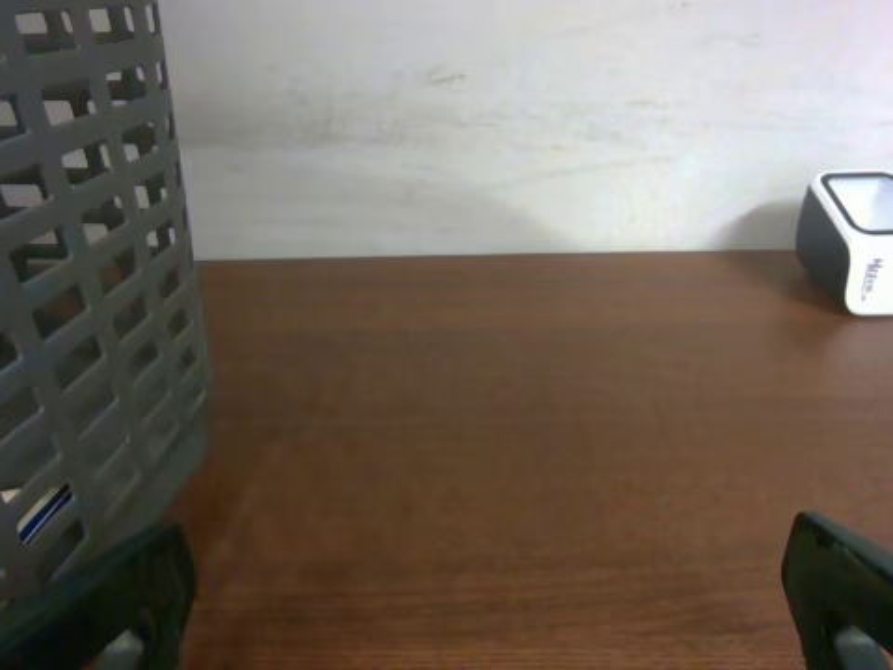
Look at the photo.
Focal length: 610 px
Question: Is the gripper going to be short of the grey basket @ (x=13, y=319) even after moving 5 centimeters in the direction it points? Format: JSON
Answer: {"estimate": true}

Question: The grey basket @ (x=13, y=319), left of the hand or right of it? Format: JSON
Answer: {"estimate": "left"}

